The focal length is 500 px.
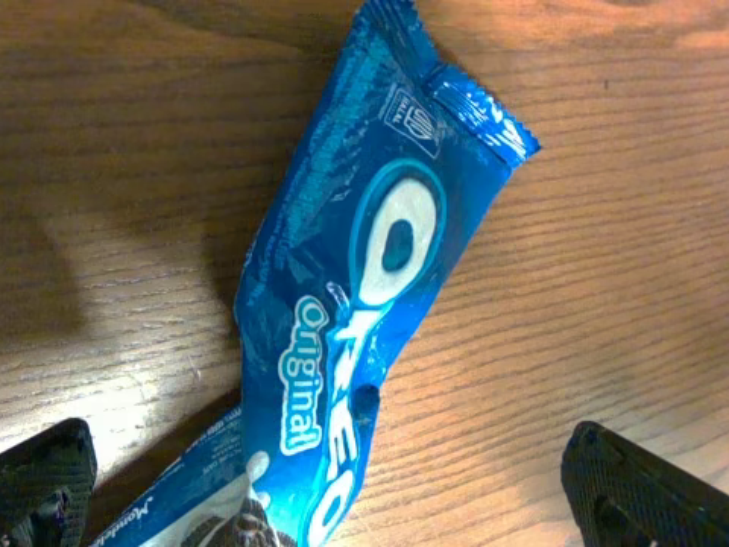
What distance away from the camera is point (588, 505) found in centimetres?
9.1

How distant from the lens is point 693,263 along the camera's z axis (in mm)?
205

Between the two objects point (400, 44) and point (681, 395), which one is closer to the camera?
point (400, 44)

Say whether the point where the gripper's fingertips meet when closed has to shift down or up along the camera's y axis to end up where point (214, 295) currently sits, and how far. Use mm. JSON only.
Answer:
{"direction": "up", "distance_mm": 28}

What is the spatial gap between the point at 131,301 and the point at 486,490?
0.137 metres

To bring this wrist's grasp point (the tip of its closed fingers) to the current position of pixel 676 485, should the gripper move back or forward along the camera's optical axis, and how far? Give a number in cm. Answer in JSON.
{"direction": "back", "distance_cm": 2.3}

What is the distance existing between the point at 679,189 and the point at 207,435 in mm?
188

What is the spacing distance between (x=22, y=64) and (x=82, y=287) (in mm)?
49

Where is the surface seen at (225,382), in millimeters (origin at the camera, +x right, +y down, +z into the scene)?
(-37, 29, 129)

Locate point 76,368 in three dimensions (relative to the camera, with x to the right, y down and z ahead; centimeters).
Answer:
(-6.9, 2.3, 11.2)

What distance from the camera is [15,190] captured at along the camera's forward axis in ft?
0.331

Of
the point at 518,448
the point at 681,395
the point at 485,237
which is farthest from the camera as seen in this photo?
the point at 681,395

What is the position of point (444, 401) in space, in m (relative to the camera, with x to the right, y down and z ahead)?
(0.025, 0.042, 0.163)

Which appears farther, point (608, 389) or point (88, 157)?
point (608, 389)

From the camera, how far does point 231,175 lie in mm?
121

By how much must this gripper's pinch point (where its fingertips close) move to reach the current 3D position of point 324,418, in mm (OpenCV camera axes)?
(0, -4, 8)

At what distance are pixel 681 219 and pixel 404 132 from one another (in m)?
0.145

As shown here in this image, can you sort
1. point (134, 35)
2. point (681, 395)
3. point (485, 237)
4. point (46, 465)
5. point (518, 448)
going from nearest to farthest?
point (46, 465)
point (134, 35)
point (485, 237)
point (518, 448)
point (681, 395)

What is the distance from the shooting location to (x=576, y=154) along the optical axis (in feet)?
0.552

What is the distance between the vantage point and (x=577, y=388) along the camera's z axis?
189 mm

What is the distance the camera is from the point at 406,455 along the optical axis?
16.0cm

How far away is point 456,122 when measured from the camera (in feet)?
0.378

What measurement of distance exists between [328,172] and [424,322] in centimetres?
6.7

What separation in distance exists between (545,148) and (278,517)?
0.436ft

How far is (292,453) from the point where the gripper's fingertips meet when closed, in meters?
0.009

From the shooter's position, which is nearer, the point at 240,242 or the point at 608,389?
the point at 240,242

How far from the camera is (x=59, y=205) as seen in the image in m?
0.105
